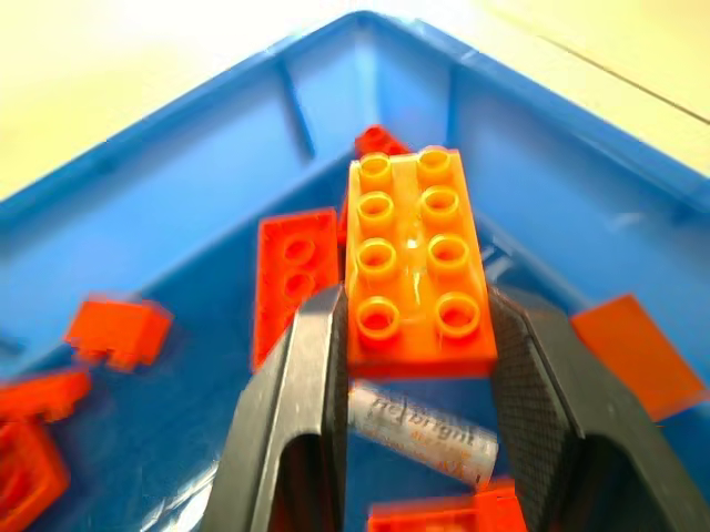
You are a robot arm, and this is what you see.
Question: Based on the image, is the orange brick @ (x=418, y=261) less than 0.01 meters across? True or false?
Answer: false

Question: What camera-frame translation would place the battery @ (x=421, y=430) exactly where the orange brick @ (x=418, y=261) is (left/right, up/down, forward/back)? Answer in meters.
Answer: left: 0.006 meters, up: 0.049 meters, back: 0.031 meters

